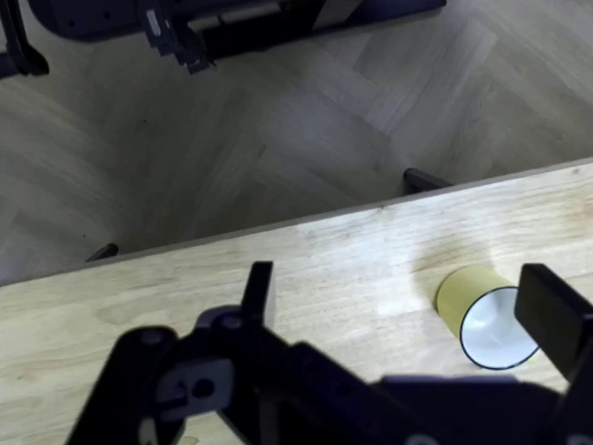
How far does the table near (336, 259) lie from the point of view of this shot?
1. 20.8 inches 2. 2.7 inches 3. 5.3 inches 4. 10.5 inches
1
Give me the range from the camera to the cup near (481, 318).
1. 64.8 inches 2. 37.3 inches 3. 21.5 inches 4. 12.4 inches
3
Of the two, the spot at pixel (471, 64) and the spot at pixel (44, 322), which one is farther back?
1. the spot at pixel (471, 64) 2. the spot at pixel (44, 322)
1
